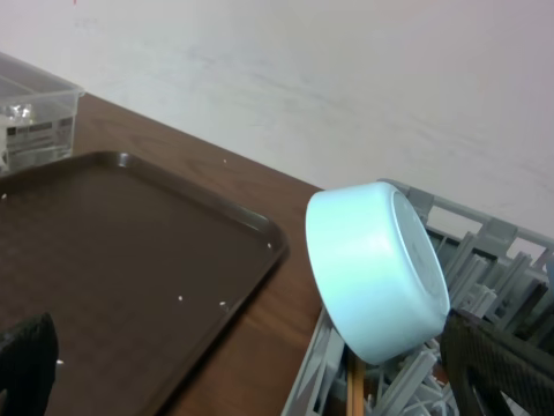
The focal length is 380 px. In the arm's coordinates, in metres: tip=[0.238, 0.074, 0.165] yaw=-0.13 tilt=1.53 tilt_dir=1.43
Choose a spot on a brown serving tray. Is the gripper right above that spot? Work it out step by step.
Brown serving tray: at (89, 240)
Going straight down, the gripper lands: below the image
Offset right in the image ≈ -0.134 m
Offset up in the image ≈ 0.250 m
Image right, in the arm's axes = (cos(yaw), sin(yaw)) = (cos(-0.13), sin(-0.13)) = (0.992, -0.130)
Image up, in the arm's axes = (-sin(yaw), cos(yaw)) = (0.130, 0.992)
Move = offset right × image right + offset up × image up = -0.134 × (0.992, -0.130) + 0.250 × (0.130, 0.992) = (-0.100, 0.265) m
Target = tip + move = (0.238, 0.074) + (-0.100, 0.265) = (0.138, 0.339) m
Length of the move = √((-0.100)² + 0.265²) = 0.283 m
Lined up (within 0.02 m)? 0.283 ≥ 0.02, so no
